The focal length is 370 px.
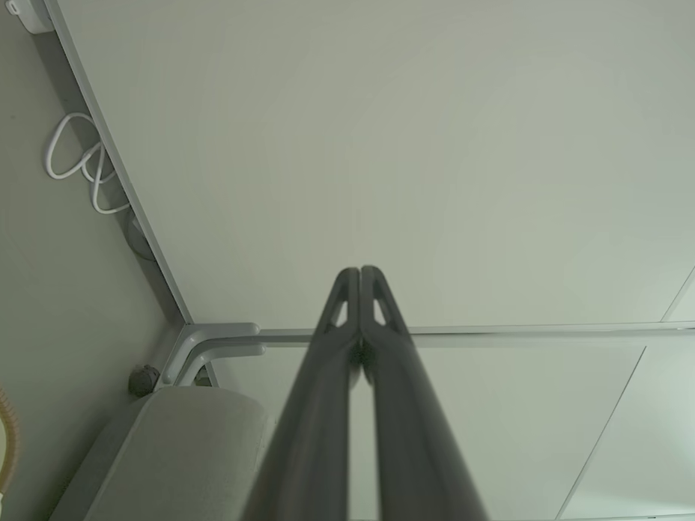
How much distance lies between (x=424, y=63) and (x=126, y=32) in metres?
0.463

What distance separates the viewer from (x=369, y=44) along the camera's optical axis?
55.0cm

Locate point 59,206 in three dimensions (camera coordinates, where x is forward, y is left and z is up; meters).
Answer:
(0.651, 0.496, 0.093)

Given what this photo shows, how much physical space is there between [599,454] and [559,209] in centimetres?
96.9

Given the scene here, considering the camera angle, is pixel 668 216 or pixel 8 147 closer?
pixel 8 147

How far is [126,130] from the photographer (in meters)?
0.655

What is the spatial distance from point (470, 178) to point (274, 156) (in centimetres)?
36.4

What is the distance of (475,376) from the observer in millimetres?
987

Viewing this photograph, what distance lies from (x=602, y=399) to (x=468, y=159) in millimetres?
856

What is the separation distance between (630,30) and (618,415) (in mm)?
1031

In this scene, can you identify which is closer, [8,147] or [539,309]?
[8,147]

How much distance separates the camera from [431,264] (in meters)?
0.795

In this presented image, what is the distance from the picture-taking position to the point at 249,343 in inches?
38.86

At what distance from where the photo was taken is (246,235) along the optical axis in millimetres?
776

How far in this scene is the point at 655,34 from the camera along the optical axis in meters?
0.503

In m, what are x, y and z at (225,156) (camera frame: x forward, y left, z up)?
(0.674, 0.219, 0.190)

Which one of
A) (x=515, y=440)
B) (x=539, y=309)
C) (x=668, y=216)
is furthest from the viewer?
(x=515, y=440)

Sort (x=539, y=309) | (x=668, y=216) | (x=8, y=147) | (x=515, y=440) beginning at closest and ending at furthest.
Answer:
(x=8, y=147), (x=668, y=216), (x=539, y=309), (x=515, y=440)

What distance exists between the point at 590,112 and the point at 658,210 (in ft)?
0.894

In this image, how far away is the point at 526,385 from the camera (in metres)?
0.991

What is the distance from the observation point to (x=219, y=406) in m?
0.688

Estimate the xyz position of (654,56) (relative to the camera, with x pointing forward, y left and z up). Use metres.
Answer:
(0.522, -0.486, 0.324)

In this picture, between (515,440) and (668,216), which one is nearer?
(668,216)
